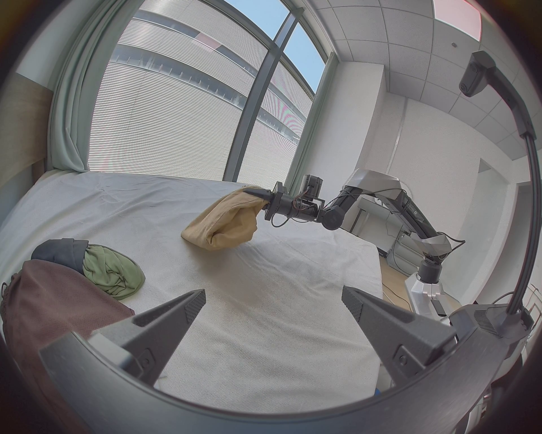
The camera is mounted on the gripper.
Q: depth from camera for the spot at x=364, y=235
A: The depth is 2.38 m.
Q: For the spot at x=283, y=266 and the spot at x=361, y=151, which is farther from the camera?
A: The spot at x=361, y=151 is the more distant one.
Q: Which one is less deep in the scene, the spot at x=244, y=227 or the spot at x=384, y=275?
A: The spot at x=244, y=227 is closer to the camera.
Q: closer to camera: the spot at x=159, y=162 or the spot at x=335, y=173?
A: The spot at x=159, y=162 is closer.
